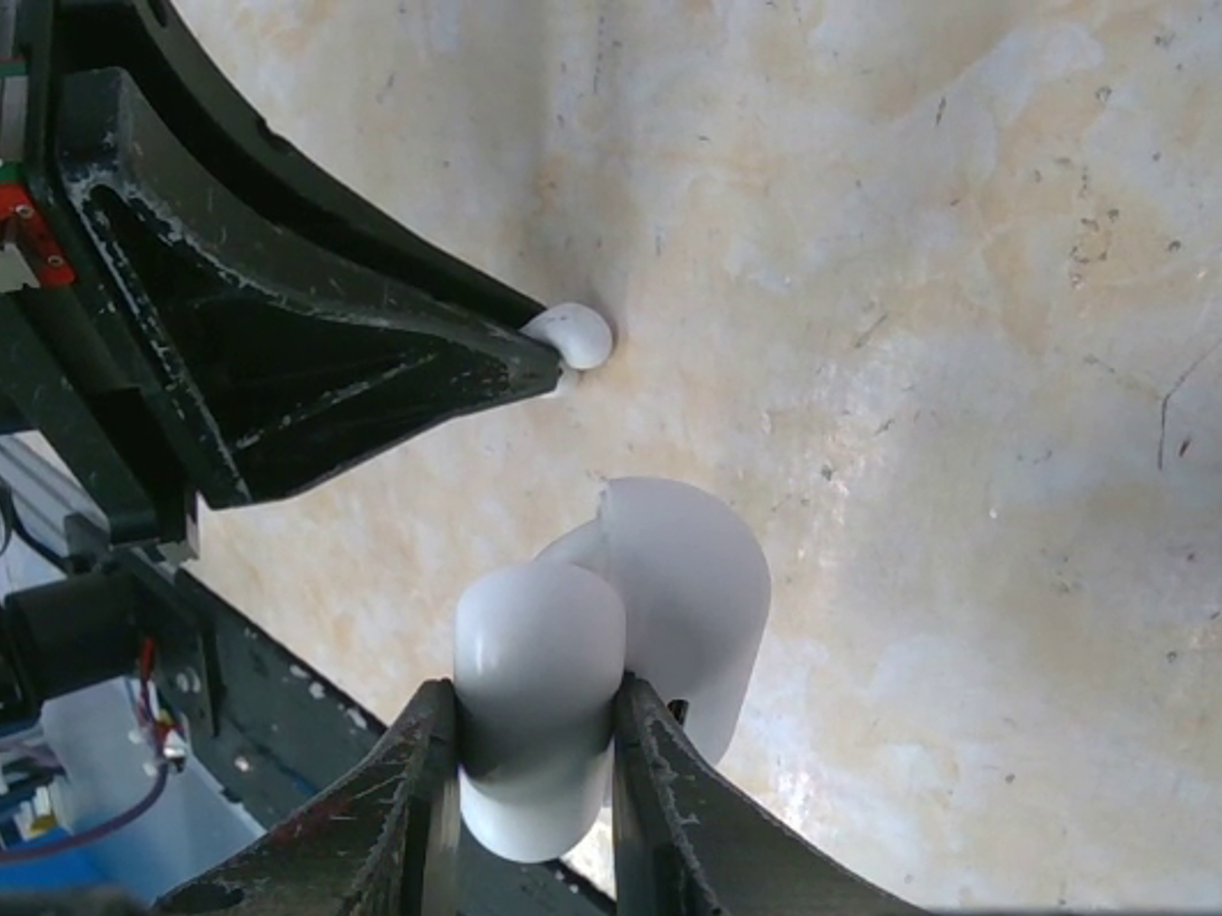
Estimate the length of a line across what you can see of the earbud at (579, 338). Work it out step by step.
Physical span ≈ 1.9 cm
Edge pixels: (546, 308), (604, 360)
Apparent span = √((604 − 546)² + (360 − 308)²) = 78 px
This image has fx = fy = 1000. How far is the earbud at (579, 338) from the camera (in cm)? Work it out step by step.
Depth = focal length × physical span ÷ apparent span = 1000 × 1.9 ÷ 78 = 24.4 cm
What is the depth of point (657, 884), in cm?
8.9
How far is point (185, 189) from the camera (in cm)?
16.0
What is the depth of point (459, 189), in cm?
27.6
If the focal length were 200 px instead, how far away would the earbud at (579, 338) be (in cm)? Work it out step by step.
Depth = focal length × physical span ÷ apparent span = 200 × 1.9 ÷ 78 = 4.9 cm
